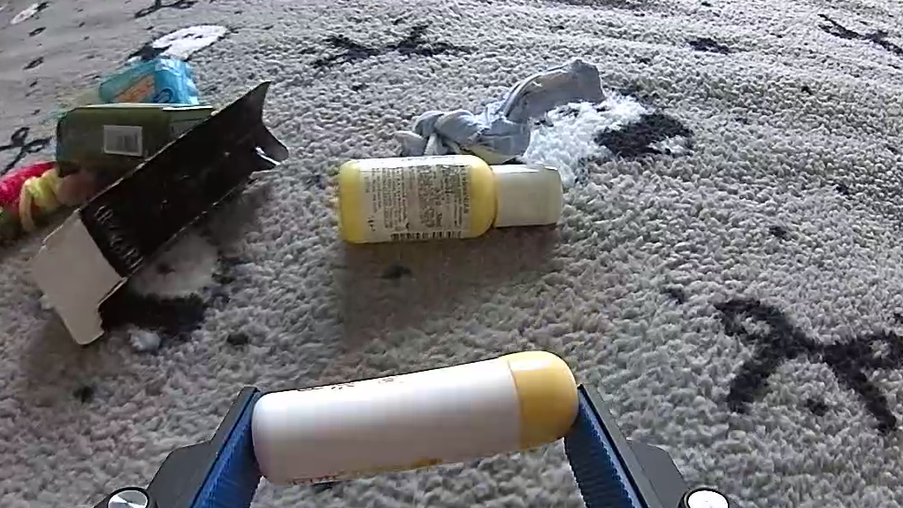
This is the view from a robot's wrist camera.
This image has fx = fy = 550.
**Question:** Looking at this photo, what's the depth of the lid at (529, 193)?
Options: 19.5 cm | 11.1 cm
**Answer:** 19.5 cm

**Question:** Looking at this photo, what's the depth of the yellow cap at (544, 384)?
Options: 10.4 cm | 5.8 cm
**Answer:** 10.4 cm

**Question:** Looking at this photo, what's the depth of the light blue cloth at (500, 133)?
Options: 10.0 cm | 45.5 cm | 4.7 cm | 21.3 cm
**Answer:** 21.3 cm

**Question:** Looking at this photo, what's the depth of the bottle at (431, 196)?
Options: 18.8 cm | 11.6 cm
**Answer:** 18.8 cm

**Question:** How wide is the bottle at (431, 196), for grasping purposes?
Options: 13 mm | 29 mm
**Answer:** 29 mm

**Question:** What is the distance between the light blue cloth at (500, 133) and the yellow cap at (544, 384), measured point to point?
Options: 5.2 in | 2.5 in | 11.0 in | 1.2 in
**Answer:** 5.2 in

